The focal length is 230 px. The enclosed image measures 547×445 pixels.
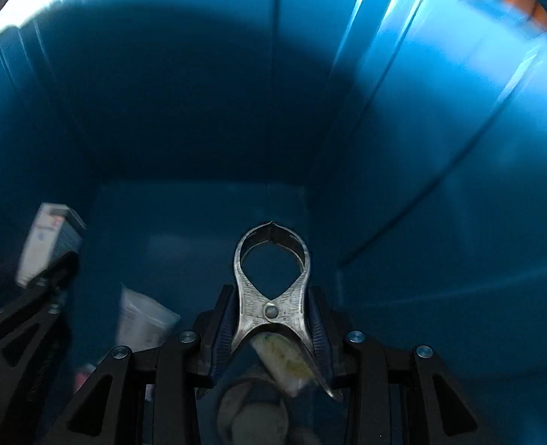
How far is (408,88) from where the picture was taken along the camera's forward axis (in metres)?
0.113

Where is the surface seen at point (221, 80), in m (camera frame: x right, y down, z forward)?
(-0.047, -0.129, 0.180)

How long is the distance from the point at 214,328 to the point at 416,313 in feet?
0.352

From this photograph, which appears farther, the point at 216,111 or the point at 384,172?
the point at 216,111

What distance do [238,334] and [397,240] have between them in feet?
0.360

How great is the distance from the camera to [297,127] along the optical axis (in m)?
0.231

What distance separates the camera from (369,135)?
0.545 ft

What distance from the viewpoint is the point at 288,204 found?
0.308 m

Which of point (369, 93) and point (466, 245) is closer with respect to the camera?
point (466, 245)

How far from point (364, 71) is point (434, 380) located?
0.211m

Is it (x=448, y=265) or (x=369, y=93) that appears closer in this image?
(x=448, y=265)

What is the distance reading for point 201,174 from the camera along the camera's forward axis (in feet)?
0.959

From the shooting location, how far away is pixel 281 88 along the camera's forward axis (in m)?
0.191

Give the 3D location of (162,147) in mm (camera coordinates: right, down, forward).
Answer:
(-133, -90, 247)

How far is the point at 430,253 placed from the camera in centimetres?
10.3

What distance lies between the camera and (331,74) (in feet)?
0.569
